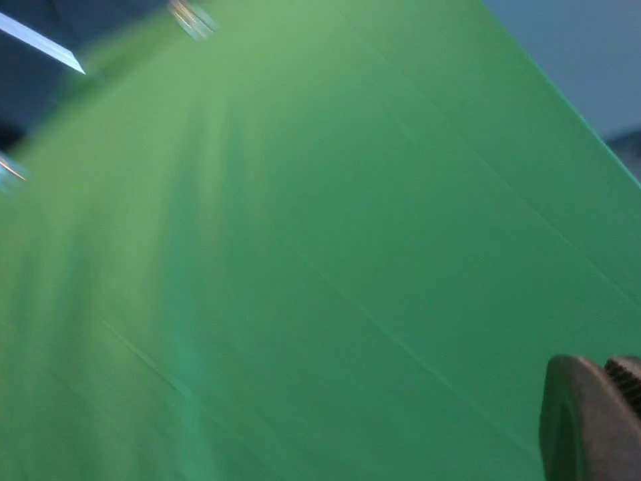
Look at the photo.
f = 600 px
Query: Depth of the spot at <256, 171> from the viewer?
[a] 31.2 cm [b] 67.3 cm
Result: b
Query: Measured from the camera, is the spot at <555, 428> farther than the spot at <363, 78>?
[a] No [b] Yes
Result: a
Query: what depth is the spot at <416, 282> at
[a] 71.1 cm [b] 45.4 cm
Result: a
Query: Where along the depth axis is the spot at <506, 101>, counting from the camera?
[a] 16.5 cm [b] 7.8 cm [c] 74.4 cm [d] 35.1 cm
Result: c
Query: Need the farther of the spot at <108, 113> and the spot at <545, 170> from the camera.
[a] the spot at <108, 113> [b] the spot at <545, 170>
Result: b
Query: Give me the direct distance from the spot at <108, 113> to the spot at <416, 282>.
[a] 166.9 cm [b] 38.3 cm [c] 79.9 cm
Result: b
